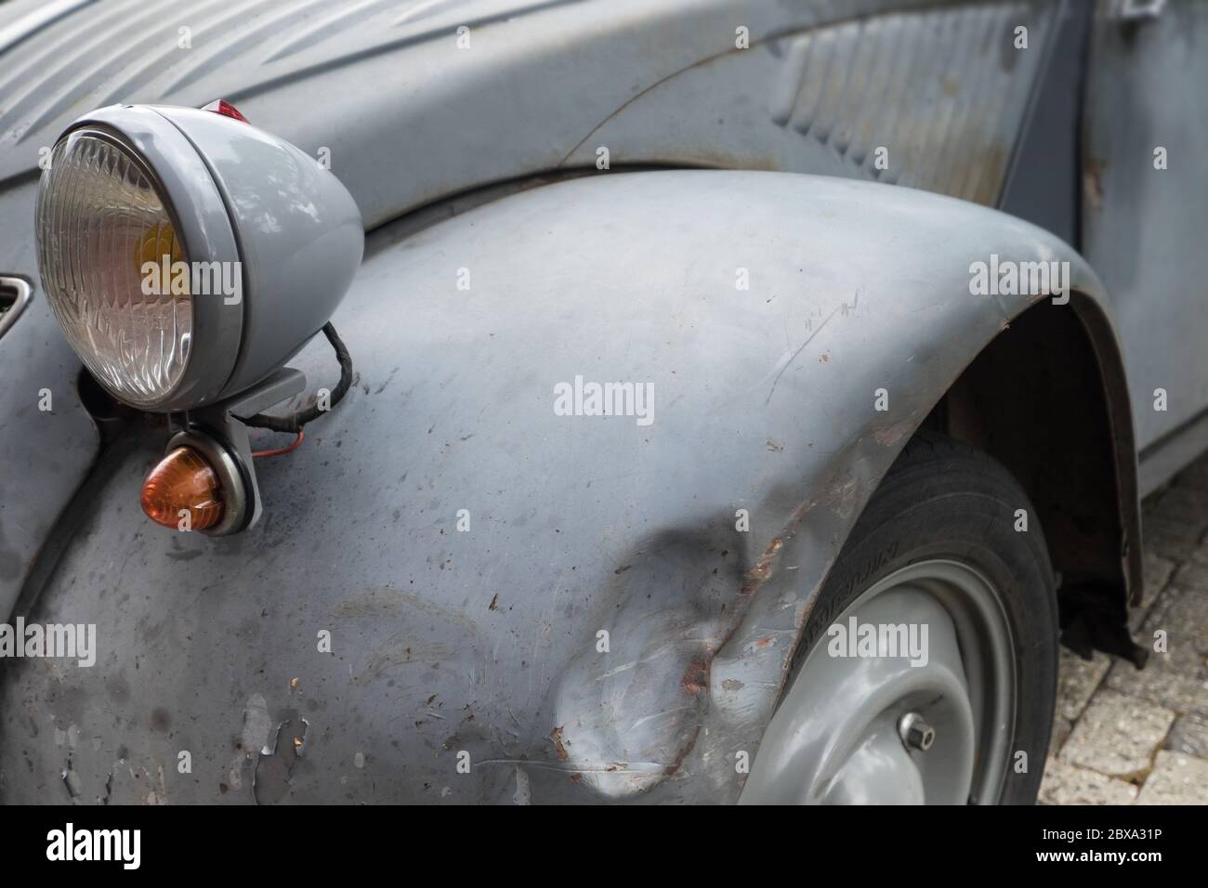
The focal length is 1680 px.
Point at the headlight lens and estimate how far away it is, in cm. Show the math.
Position in the image: (113, 268)
Edges: (77, 131), (152, 406)
Apparent span = √((152 − 77)² + (406 − 131)²) = 285 px
True span ≈ 16.5 cm
Distance = focal length × true span / apparent span = 1680 × 16.5 / 285 = 97.3 cm
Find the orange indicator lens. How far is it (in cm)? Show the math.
Position in the image: (182, 492)
Edges: (164, 458), (204, 528)
Apparent span = √((204 − 164)² + (528 − 458)²) = 81 px
True span ≈ 4.9 cm
Distance = focal length × true span / apparent span = 1680 × 4.9 / 81 = 101.6 cm
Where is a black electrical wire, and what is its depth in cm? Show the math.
Position in the image: (314, 407)
Edges: (277, 430), (349, 354)
Apparent span = √((349 − 277)² + (430 − 354)²) = 105 px
True span ≈ 6.6 cm
Distance = focal length × true span / apparent span = 1680 × 6.6 / 105 = 105.6 cm
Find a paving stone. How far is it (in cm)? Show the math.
Position in the image: (1118, 735)
Edges: (1059, 755), (1173, 718)
Apparent span = √((1173 − 1059)² + (755 − 718)²) = 120 px
True span ≈ 13.3 cm
Distance = focal length × true span / apparent span = 1680 × 13.3 / 120 = 186.2 cm
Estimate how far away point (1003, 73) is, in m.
1.743
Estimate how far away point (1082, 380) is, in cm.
137.5
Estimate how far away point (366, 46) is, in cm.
127.4
